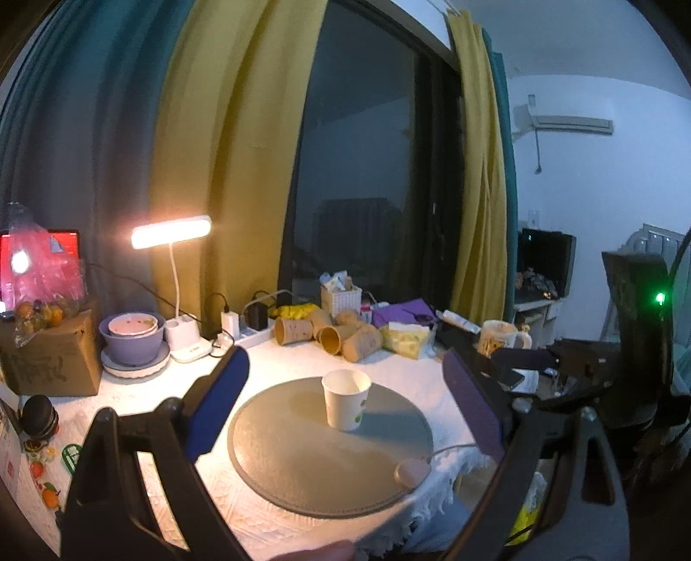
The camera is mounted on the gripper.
what is distance between the round grey mat at <302, 458> and the white paper cup at <347, 399> -> 10.6 centimeters
camera-to-pixel <493, 303> minus camera-to-white paper cup at <347, 399>? -> 83.7 centimeters
Tell me how far into the scene the round grey mat at <302, 458> sits, measured from the camera. -> 29.8 centimeters
Distance of pixel <451, 323> from the lens? -> 71.5 centimeters
Work out how far pixel <533, 312> is from the camera's viewpoint. -> 130.2 centimeters
